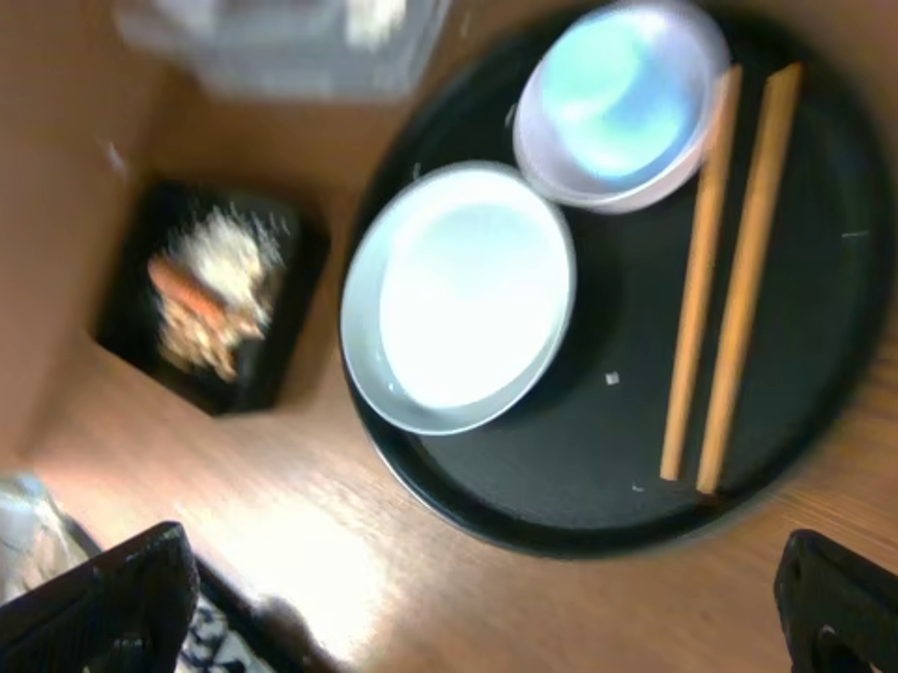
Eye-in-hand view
How far forward, along the gripper's axis, is the round black tray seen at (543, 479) from the tips of the jaws in centimetres? Leave out the unit.

23.3

Measure the sideways offset of the pale blue cup from the jaws. Answer in centimetres. Leave out the unit. Use signs: + is right.

8.0

Robot, how far up or down in your own frame do you need to shift to line up with the pale blue cup in centimetres? Leave out the unit. Positive means up.

4.7

Identify whether the round black tray is left or right of the gripper in the image.

right

How far must the jaws travel forward to reach the level of the pale blue cup in centimetres? Leave out the unit.

30.4

